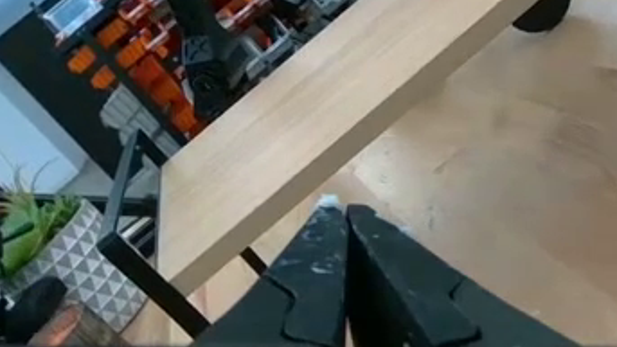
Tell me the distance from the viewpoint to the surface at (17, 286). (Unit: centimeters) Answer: 59.5 cm, roughly.
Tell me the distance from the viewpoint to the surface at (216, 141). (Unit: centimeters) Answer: 39.1 cm, roughly.
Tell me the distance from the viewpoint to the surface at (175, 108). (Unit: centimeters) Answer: 261.2 cm, roughly.
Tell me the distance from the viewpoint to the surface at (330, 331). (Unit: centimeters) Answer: 6.2 cm, roughly.
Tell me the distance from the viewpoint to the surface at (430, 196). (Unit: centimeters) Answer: 45.6 cm, roughly.
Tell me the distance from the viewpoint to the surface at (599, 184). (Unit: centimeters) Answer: 35.0 cm, roughly.
